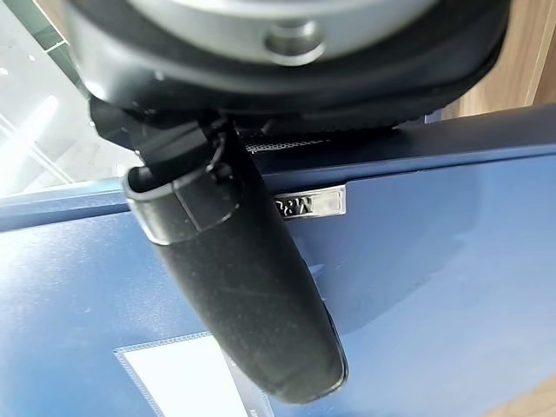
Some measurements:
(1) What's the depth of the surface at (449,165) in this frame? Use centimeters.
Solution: about 8.4 cm
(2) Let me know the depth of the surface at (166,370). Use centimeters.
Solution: about 12.8 cm
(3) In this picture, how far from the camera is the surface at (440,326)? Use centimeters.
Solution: about 12.2 cm
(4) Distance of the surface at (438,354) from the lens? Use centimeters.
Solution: about 13.4 cm
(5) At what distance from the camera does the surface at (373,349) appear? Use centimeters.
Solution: about 12.8 cm
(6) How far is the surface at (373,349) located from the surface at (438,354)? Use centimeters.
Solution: about 3.6 cm
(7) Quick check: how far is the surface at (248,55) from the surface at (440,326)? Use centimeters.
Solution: about 13.6 cm
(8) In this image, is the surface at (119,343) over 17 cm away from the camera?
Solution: no
